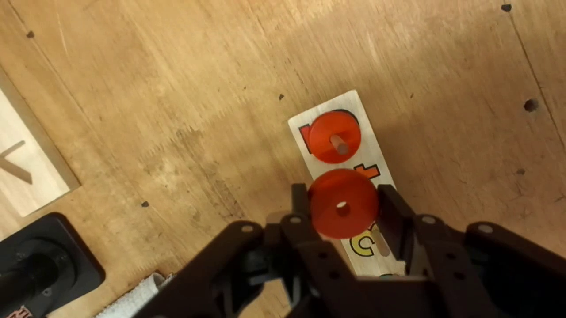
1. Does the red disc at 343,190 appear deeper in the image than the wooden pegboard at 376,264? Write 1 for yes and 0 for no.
0
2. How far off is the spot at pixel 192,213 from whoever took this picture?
26.8 cm
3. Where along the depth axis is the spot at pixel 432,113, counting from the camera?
23.7 cm
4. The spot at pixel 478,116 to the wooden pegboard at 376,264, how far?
13.8 cm
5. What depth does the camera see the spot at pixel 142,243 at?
27.8 cm
